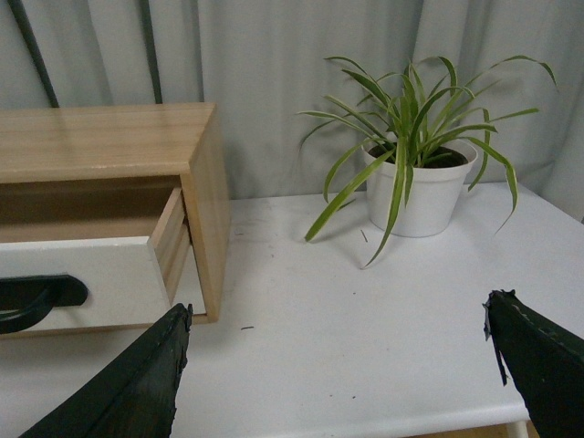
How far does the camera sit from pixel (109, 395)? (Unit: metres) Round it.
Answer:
0.07
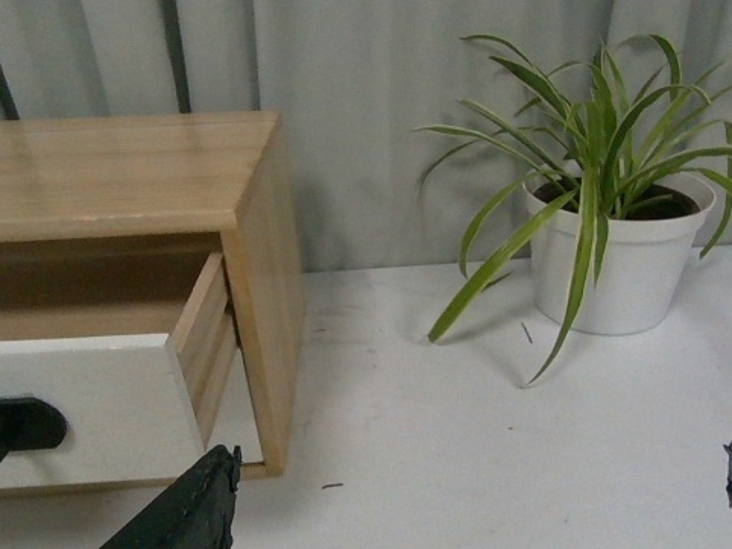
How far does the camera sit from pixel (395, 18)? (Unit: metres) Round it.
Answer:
0.60
